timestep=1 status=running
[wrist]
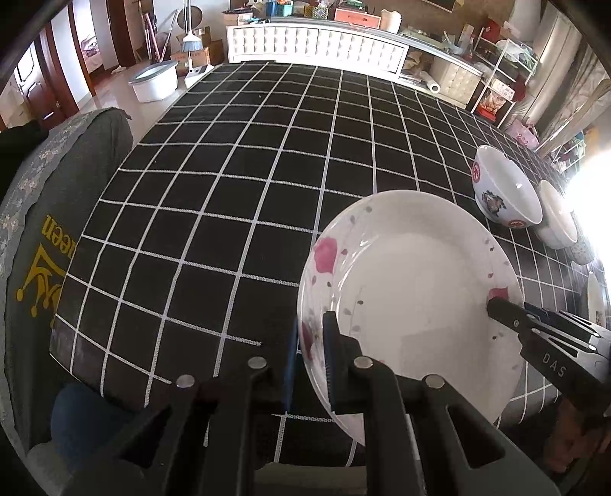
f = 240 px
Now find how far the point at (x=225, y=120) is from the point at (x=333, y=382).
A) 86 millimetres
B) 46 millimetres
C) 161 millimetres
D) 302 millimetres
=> D
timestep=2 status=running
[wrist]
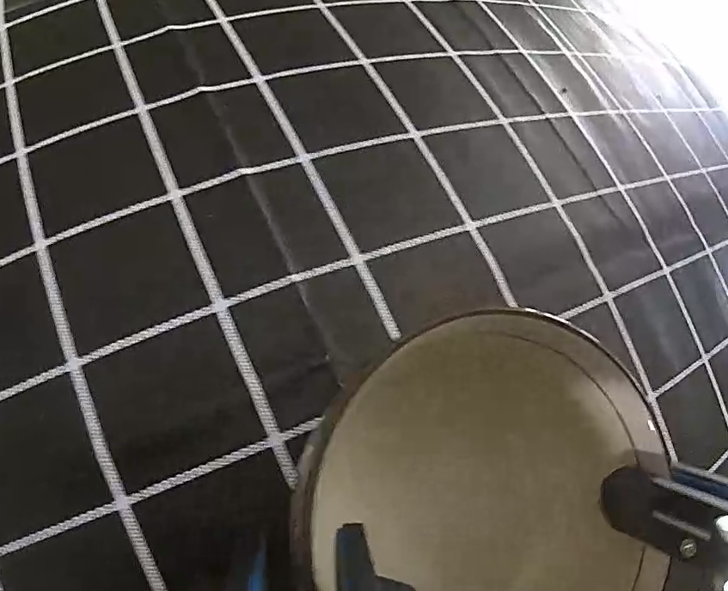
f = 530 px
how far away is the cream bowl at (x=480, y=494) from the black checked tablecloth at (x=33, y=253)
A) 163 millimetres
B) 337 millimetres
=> A
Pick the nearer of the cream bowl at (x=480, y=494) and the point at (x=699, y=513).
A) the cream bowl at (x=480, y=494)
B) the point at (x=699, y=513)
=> B
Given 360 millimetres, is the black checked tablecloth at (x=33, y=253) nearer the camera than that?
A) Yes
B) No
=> A
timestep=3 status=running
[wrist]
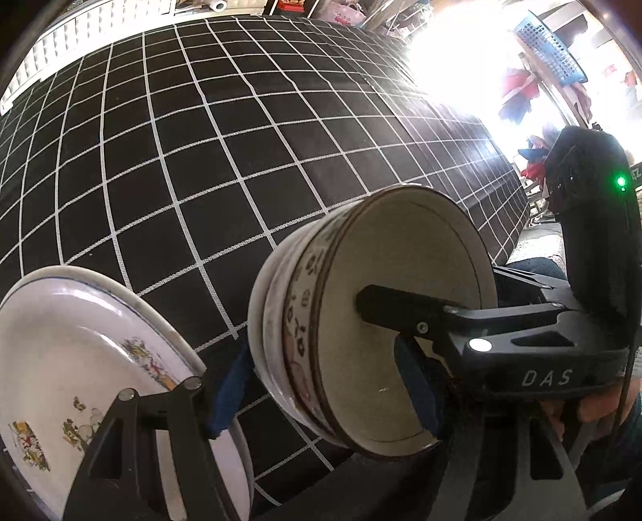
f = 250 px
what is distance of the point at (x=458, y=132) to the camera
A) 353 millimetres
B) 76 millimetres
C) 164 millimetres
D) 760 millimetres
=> A
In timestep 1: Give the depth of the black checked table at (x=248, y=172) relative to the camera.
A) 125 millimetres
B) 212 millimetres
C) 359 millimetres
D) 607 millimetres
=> B
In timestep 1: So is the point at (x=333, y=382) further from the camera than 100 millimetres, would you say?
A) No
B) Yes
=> A
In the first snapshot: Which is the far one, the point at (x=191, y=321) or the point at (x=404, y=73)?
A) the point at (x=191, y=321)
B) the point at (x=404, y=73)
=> B
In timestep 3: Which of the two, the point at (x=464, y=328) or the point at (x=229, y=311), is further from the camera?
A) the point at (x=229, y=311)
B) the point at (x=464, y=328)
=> A
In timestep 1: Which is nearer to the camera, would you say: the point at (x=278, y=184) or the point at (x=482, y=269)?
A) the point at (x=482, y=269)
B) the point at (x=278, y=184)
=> A
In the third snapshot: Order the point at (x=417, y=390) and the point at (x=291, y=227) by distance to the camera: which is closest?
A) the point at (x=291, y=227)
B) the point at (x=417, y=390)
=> B
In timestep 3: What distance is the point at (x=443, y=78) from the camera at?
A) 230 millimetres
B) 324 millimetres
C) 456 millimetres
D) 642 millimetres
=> C
